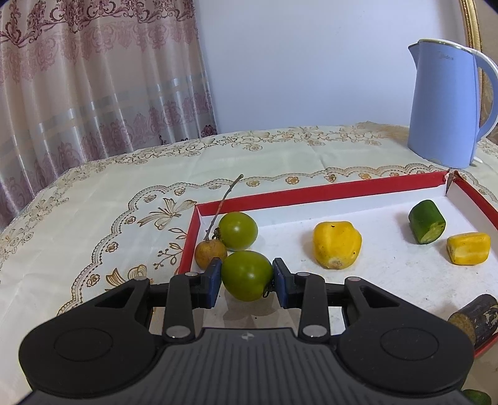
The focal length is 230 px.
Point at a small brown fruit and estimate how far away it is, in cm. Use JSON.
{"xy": [208, 249], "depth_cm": 18.2}
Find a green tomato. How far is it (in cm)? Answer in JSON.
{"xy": [246, 270], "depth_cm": 12.6}
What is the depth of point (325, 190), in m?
0.22
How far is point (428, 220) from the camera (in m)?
0.17
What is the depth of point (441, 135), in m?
0.29
